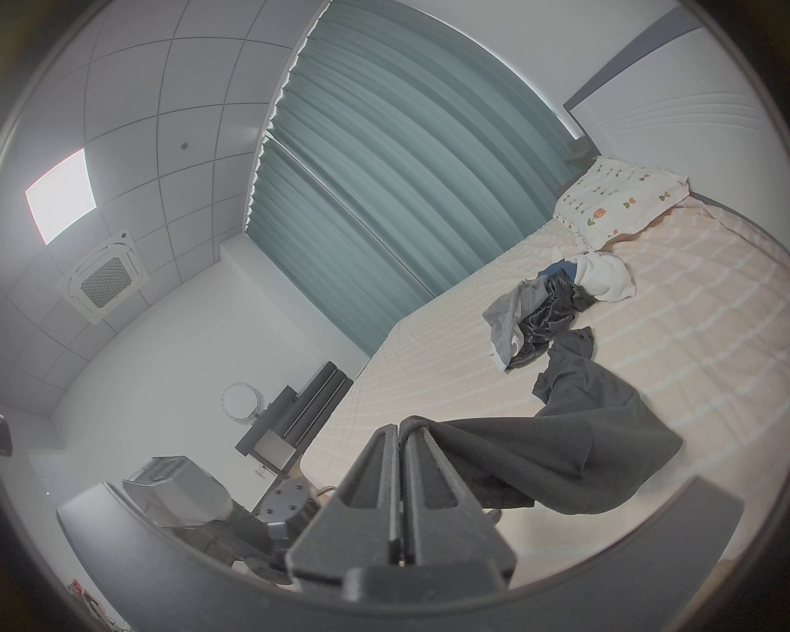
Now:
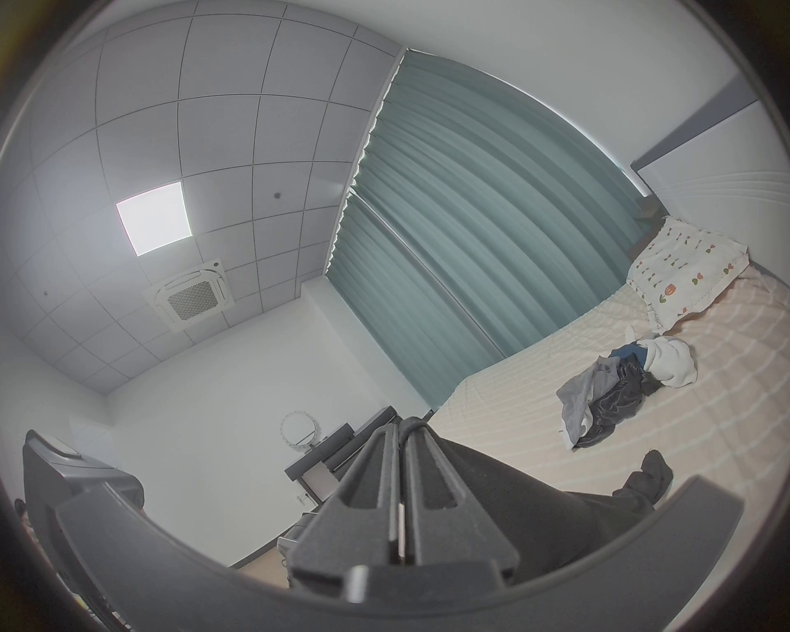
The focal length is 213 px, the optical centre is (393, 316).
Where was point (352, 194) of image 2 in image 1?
[268, 138]
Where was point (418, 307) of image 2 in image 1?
[344, 254]
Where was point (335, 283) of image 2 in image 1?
[256, 239]
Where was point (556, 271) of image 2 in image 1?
[483, 210]
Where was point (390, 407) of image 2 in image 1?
[330, 363]
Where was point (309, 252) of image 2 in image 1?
[224, 208]
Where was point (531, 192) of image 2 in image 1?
[458, 129]
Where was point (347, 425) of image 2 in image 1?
[288, 387]
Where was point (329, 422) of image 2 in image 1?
[271, 389]
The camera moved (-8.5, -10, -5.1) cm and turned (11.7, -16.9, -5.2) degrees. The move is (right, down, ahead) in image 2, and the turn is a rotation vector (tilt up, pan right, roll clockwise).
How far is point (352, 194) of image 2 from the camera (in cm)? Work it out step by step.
Same point in image 1: (268, 138)
Lens distortion: too large to triangulate
Estimated depth ≈ 241.1 cm
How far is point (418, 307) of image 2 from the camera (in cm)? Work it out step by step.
Same point in image 1: (344, 254)
Lens distortion: small
Without the rotation = (344, 254) rotated by (-11.7, 16.9, 5.2) degrees = (412, 299)
Disparity in y = 299 - 307 = -8 px, too small to triangulate
Estimated depth ≈ 246.9 cm
